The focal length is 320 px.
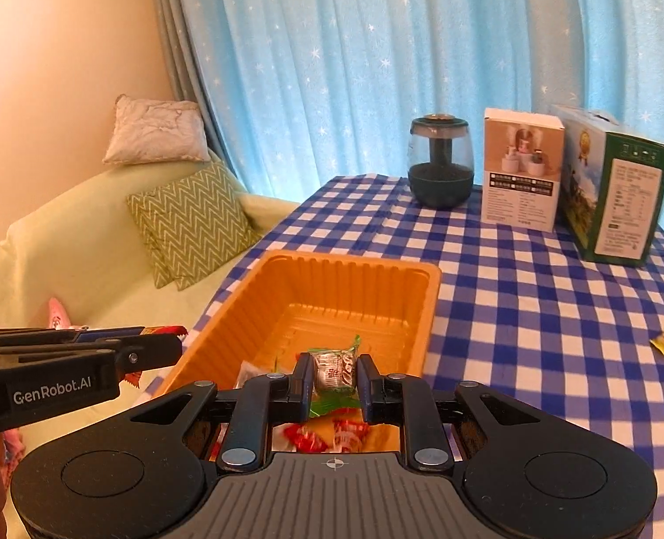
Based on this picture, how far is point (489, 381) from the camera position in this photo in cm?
28.4

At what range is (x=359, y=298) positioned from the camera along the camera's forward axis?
384 millimetres

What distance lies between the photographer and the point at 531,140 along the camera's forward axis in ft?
1.349

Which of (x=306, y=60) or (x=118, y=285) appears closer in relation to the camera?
(x=306, y=60)

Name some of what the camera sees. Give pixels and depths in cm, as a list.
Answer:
- silver sweet (333,370): 13.3 cm
- tray (428,313): 28.9 cm
- cloth (533,309): 34.4 cm

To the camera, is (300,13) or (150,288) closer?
(300,13)

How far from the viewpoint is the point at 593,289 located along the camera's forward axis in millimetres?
343

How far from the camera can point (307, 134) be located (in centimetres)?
109.3

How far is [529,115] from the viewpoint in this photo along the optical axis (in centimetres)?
42.9

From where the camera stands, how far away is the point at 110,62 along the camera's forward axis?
3.328ft

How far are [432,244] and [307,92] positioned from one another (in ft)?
2.403

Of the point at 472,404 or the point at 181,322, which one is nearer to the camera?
the point at 472,404

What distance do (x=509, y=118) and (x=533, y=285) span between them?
0.867 ft

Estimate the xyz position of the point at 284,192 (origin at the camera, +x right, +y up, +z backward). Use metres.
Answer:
(-0.197, 0.319, -1.333)

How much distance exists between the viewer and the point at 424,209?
23.30 inches

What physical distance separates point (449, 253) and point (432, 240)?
43 millimetres

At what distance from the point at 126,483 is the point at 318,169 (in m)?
1.150

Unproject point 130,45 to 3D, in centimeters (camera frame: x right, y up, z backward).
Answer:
(-94.0, 106.3, -105.7)
